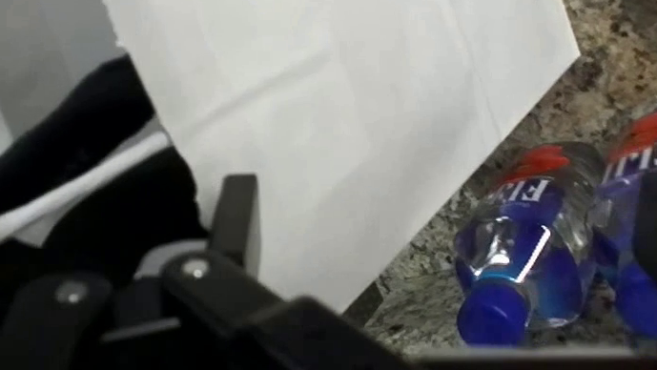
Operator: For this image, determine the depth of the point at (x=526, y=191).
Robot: ~38.6 centimetres
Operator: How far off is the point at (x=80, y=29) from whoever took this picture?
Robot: ~28.7 centimetres
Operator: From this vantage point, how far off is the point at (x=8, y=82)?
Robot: ~25.1 centimetres
